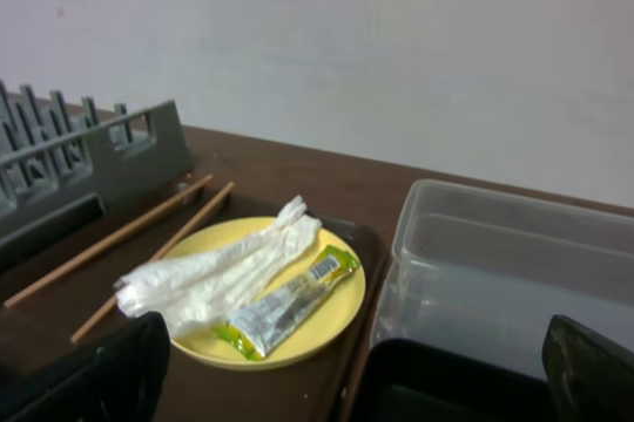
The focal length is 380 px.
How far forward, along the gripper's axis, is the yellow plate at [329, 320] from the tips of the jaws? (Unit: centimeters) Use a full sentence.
The axial distance from the jaws to the yellow plate at [329, 320] is 18.3 centimetres.

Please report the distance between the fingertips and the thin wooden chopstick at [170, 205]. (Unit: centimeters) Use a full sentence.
The straight-line distance between the gripper tips and the thin wooden chopstick at [170, 205] is 40.3 centimetres.

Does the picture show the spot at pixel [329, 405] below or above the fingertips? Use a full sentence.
In the picture, the spot at pixel [329, 405] is below the fingertips.

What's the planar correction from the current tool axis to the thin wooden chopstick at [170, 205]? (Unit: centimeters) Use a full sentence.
The gripper should go 21.0 centimetres to the left and 10.7 centimetres down.

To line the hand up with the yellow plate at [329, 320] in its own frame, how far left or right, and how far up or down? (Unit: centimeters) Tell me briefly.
Shift 2.0 centimetres to the left and 14.9 centimetres down.

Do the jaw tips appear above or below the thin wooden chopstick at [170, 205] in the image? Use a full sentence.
The jaw tips appear below the thin wooden chopstick at [170, 205] in the image.

